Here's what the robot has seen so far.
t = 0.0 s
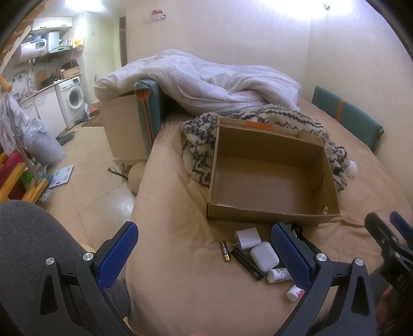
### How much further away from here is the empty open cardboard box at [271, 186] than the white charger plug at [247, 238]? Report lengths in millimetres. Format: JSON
{"value_mm": 105}

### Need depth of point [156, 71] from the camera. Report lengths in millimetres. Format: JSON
{"value_mm": 495}

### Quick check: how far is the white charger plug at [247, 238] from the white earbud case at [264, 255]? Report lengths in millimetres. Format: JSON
{"value_mm": 47}

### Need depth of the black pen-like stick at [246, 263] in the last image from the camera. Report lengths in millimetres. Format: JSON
{"value_mm": 252}

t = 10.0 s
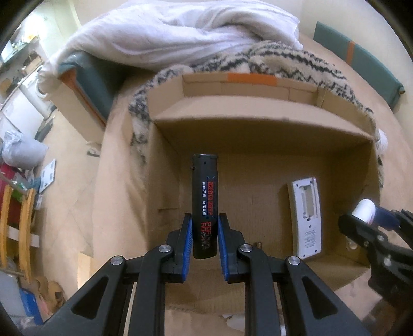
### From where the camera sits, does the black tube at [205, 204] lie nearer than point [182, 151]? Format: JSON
{"value": true}

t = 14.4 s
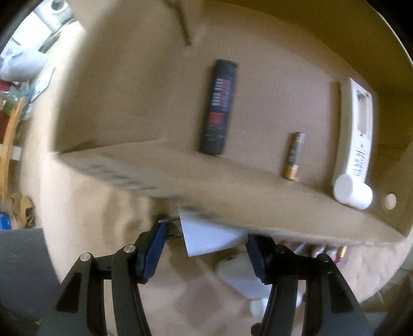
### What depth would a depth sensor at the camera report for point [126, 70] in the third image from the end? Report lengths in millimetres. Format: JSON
{"value_mm": 628}

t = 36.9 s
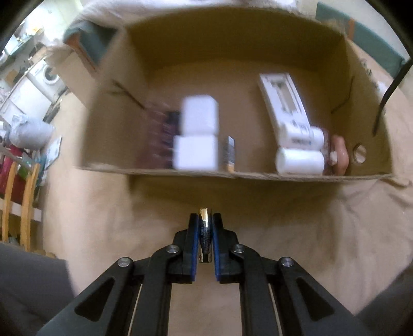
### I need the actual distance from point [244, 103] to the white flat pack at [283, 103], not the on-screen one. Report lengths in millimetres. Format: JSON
{"value_mm": 51}

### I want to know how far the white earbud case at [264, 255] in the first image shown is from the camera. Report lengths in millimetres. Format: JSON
{"value_mm": 247}

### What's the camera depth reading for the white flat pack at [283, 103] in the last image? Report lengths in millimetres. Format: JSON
{"value_mm": 153}

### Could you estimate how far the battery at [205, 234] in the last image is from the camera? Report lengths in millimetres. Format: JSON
{"value_mm": 109}

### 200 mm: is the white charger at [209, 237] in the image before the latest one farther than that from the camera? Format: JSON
{"value": false}

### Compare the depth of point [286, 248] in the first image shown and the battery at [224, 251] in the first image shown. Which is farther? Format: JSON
{"value": "battery at [224, 251] in the first image shown"}

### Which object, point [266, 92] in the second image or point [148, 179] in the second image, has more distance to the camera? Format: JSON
{"value": "point [266, 92] in the second image"}

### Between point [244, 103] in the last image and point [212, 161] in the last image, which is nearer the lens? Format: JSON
{"value": "point [212, 161] in the last image"}

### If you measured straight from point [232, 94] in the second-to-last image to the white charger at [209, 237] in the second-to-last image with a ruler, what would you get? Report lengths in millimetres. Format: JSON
{"value_mm": 99}

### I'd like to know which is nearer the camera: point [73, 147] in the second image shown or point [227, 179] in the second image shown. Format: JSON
{"value": "point [227, 179] in the second image shown"}

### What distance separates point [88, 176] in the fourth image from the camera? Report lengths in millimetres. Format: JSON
{"value_mm": 198}

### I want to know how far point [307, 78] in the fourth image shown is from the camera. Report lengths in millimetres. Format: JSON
{"value_mm": 170}

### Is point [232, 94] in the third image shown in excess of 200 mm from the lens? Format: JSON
{"value": false}

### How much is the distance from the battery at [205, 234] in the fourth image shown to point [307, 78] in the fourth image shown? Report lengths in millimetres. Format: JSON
{"value_mm": 251}

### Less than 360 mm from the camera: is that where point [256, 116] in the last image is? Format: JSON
{"value": true}

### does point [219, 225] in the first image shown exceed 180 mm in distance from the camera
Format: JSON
{"value": true}

